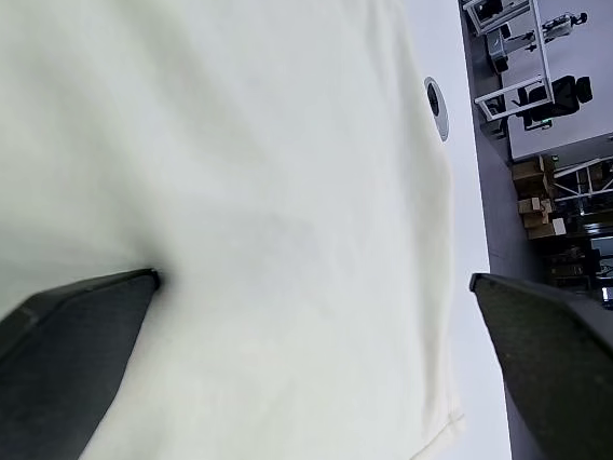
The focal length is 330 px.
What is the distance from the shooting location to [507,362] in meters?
0.079

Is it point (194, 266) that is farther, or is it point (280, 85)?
point (280, 85)

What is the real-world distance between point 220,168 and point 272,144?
0.091 feet

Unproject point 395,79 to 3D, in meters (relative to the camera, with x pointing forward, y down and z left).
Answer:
(0.238, -0.105, -0.063)

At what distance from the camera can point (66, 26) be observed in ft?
0.278

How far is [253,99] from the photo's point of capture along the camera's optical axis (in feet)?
0.410

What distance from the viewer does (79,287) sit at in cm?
6.3

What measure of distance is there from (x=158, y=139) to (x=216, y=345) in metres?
0.062

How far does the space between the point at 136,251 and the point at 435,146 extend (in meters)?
0.241

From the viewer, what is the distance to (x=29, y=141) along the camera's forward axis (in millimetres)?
77

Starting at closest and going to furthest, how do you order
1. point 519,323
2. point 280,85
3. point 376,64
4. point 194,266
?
point 519,323 < point 194,266 < point 280,85 < point 376,64

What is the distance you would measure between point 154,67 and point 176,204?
3.9cm

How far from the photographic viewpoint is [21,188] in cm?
7.5

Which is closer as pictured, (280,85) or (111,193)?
(111,193)

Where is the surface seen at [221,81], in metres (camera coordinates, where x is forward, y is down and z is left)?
(0.115, -0.049, 0.028)

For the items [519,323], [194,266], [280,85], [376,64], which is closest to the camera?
[519,323]

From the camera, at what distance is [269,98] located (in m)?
0.133

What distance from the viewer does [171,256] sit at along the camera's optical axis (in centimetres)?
9.4

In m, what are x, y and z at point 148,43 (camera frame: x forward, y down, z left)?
(0.098, -0.052, 0.044)

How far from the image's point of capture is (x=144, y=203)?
0.091 m

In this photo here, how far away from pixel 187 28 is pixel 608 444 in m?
0.142

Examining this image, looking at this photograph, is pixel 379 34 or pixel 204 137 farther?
pixel 379 34
